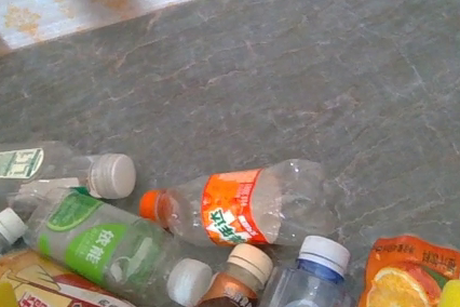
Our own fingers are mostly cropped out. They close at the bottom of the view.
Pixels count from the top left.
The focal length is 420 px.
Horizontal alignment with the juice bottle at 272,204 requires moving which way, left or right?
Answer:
right
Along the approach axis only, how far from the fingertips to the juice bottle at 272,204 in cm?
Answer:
17.0 centimetres
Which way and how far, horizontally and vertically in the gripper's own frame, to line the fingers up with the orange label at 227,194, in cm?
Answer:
0.1 centimetres right and 9.4 centimetres down
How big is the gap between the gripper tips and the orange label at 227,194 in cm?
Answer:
21.1 centimetres
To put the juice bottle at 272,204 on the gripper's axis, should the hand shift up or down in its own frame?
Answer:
down
